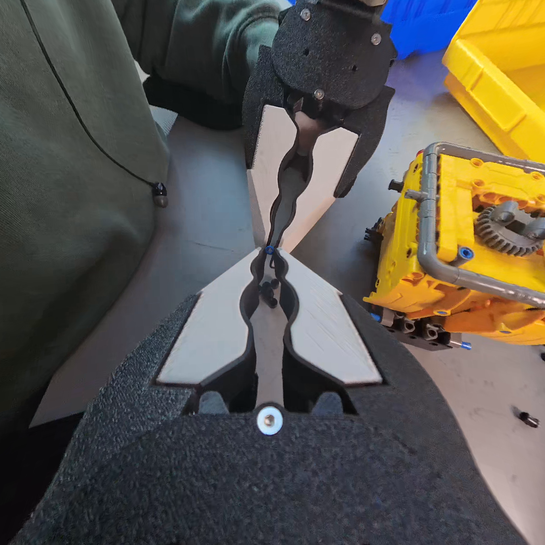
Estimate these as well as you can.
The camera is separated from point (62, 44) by 0.141 m.
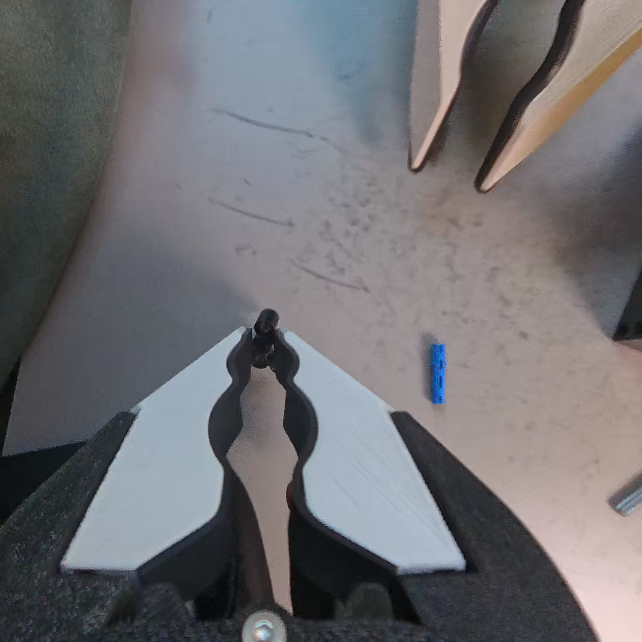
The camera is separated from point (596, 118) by 0.186 m.
